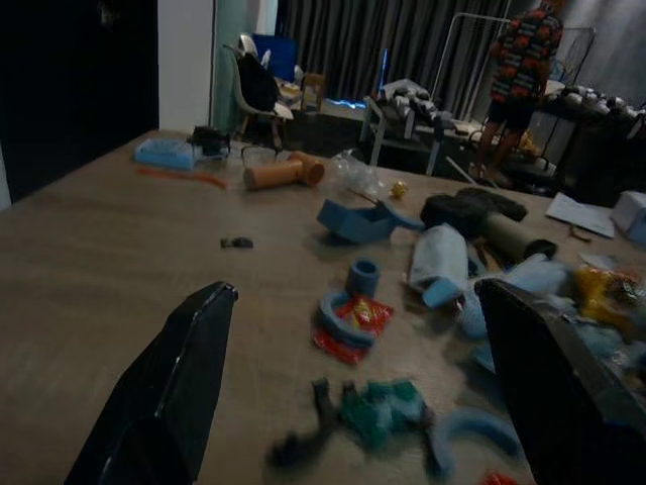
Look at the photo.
From the camera, how far is the point at x=74, y=273? Answer in a sentence.

The estimated depth of the point at x=74, y=273 from the camera is 34.6 cm.

Find the depth of the green scrap at x=379, y=409. Tell me briefly.

The depth at the green scrap at x=379, y=409 is 26.9 cm.

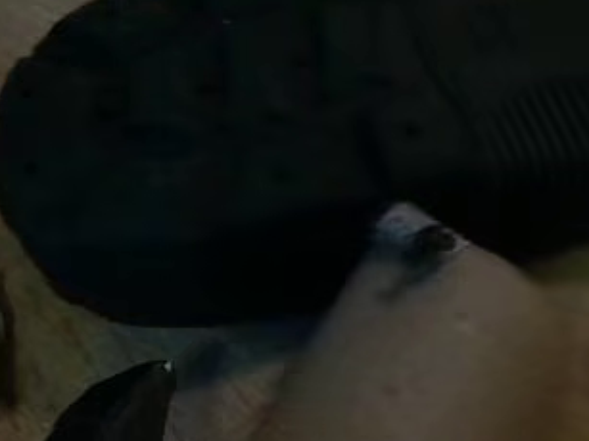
From the camera, how far is the point at x=365, y=140? Answer in a sentence.

The estimated depth of the point at x=365, y=140 from the camera is 12.7 cm.

Find the depth of the point at x=528, y=315. Tell me briefly.

The depth at the point at x=528, y=315 is 11.0 cm.

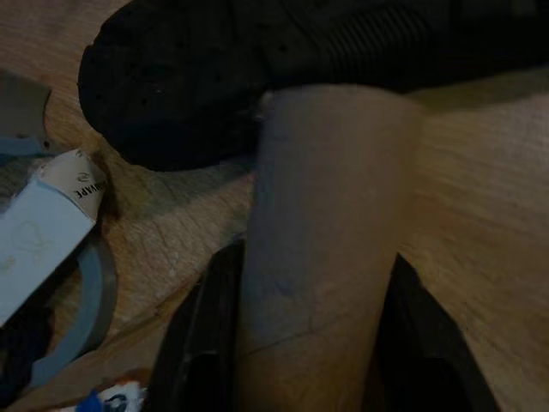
From the camera, how far is the point at x=424, y=334? Answer in a sentence.

The estimated depth of the point at x=424, y=334 from the camera is 6.6 cm.

Find the depth of the cardboard tube at x=330, y=224. Tell me briefly.

The depth at the cardboard tube at x=330, y=224 is 7.0 cm.

